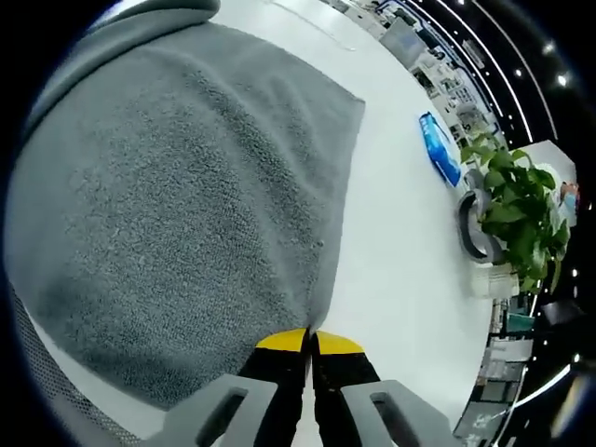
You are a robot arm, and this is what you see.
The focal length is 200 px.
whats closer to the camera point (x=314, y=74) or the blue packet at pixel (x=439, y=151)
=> Point (x=314, y=74)
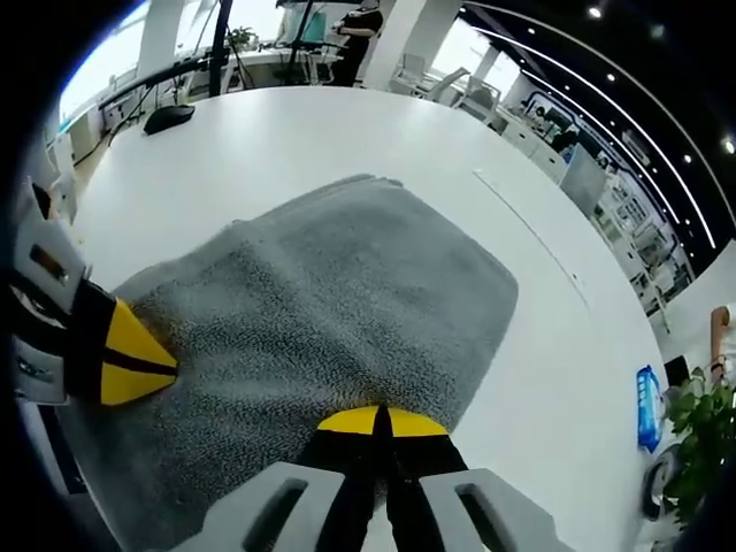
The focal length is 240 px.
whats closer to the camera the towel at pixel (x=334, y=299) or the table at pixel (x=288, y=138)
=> The towel
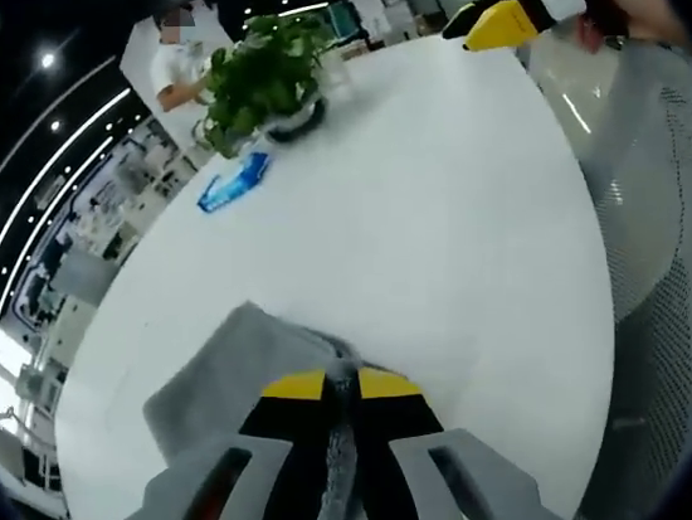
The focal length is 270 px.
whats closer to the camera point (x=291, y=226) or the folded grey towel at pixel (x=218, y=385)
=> The folded grey towel at pixel (x=218, y=385)
